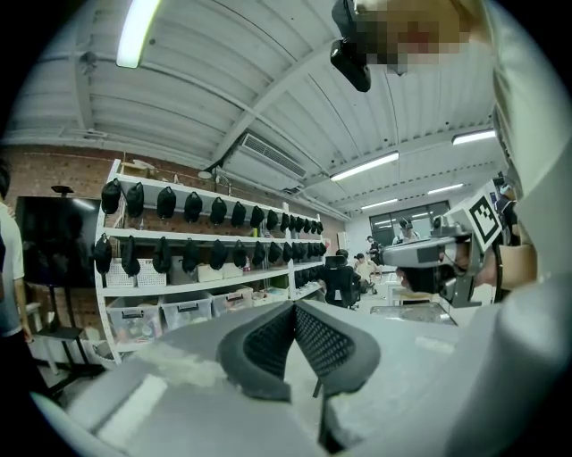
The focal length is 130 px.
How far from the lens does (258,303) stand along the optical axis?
1.359 metres

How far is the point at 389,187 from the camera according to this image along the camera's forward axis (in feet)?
10.106

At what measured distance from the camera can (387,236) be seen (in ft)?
14.506

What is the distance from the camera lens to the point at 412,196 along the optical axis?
142.43 inches

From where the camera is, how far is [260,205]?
156.5 cm

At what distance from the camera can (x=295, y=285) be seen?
182.8 centimetres

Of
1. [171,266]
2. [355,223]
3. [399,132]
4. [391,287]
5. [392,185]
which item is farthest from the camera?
[355,223]

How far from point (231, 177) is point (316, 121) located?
56.46 inches

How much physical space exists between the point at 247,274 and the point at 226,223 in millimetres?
858

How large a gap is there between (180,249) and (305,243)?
1708 mm

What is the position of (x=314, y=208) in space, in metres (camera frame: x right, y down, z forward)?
(0.682, -0.641, 3.589)

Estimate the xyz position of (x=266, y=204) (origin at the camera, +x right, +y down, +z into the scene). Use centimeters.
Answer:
(-41.1, -50.5, 245.1)

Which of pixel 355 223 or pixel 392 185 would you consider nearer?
pixel 392 185

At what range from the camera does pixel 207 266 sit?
3.530ft

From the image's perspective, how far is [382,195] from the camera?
10.562ft

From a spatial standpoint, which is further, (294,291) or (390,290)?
(294,291)

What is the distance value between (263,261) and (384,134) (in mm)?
2771

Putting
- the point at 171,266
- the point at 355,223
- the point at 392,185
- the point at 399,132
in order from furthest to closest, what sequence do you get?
1. the point at 355,223
2. the point at 392,185
3. the point at 399,132
4. the point at 171,266

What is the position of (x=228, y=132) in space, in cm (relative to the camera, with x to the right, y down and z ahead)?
(-79.2, -130.5, 144.2)

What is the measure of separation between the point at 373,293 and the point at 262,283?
269.7 centimetres

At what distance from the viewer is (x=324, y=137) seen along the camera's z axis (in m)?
1.697

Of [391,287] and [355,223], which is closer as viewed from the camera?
[391,287]

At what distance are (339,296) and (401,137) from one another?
2.621m
